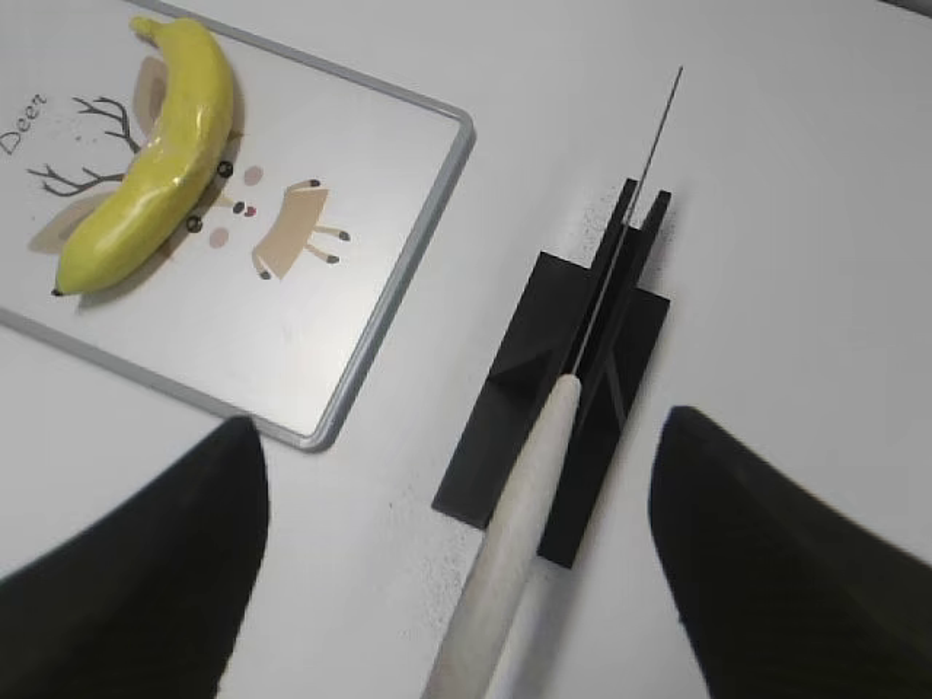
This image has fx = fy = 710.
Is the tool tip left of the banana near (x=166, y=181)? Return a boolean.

False

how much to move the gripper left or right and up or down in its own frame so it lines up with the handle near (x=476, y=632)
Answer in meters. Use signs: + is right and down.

[0.005, 0.107]

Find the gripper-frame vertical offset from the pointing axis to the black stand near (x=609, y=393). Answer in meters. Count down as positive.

0.085

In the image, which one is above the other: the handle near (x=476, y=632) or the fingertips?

The fingertips

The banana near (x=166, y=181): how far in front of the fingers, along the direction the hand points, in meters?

0.292

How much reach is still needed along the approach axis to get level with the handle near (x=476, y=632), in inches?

2.5

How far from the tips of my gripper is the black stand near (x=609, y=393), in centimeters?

20.3

